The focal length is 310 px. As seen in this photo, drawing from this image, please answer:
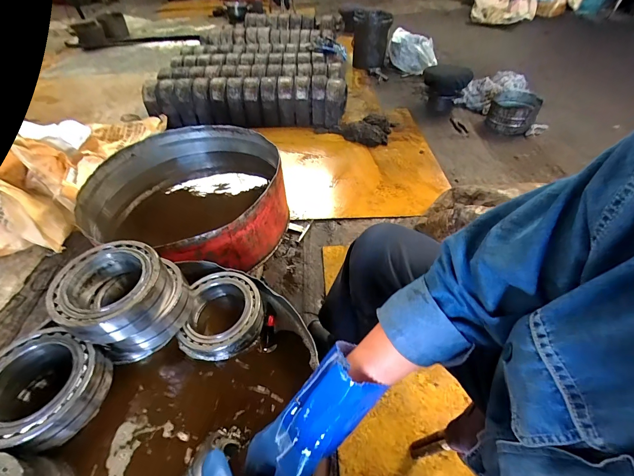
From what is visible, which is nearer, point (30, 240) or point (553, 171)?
point (30, 240)

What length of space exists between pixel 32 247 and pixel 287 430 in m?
1.24

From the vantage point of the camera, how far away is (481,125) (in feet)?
4.22

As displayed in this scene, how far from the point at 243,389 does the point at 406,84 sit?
142.3 centimetres

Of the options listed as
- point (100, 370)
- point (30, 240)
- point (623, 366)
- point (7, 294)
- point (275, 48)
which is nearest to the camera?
point (623, 366)

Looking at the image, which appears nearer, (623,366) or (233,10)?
(623,366)

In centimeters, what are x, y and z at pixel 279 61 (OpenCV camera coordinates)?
(-18.7, -87.9, 151.9)

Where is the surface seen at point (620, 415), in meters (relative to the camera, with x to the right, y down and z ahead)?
(0.184, 0.108, 0.186)

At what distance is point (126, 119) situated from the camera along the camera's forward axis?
1.61m

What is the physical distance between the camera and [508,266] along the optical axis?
25.9cm

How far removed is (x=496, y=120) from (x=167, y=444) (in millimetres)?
1481

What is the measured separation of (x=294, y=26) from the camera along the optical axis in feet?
5.65

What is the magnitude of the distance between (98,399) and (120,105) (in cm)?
176.0

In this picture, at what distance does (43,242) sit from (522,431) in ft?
4.54

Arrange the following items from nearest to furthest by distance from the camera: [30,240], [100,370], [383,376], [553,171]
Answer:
1. [383,376]
2. [100,370]
3. [30,240]
4. [553,171]

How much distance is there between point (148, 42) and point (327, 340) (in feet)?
8.43

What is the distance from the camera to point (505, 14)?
1.43m

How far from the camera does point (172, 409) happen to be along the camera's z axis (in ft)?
1.59

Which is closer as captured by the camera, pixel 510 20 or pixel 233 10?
pixel 510 20

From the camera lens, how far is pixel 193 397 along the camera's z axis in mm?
498

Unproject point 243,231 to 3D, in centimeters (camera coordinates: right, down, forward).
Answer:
(-18.0, -1.5, 74.8)

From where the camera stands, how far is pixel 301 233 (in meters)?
1.12

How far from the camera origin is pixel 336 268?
102.4 centimetres
